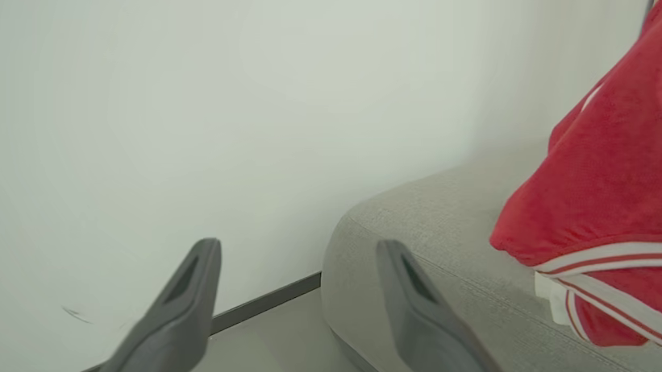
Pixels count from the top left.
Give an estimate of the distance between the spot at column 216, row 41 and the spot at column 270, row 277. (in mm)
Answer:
551
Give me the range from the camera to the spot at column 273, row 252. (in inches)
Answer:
36.9
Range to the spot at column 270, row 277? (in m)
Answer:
0.955
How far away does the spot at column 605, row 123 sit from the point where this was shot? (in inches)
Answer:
9.1
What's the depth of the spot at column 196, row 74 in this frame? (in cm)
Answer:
69.7
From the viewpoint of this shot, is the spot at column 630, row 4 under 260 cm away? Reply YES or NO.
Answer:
YES
